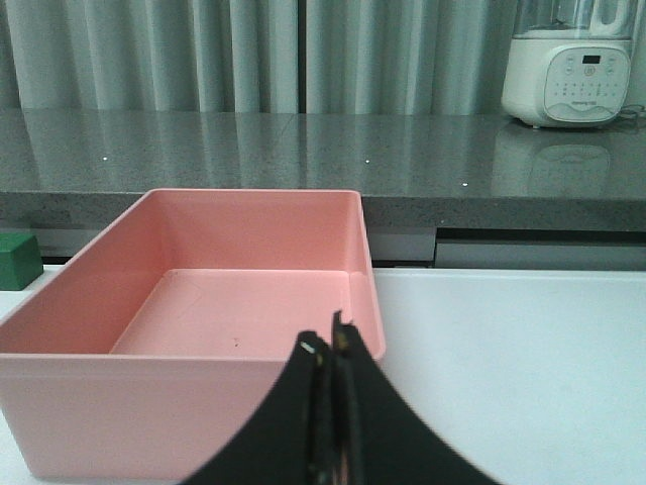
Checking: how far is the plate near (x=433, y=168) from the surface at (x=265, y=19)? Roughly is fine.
I can't see the plate here.
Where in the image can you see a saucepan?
I can't spot any saucepan.
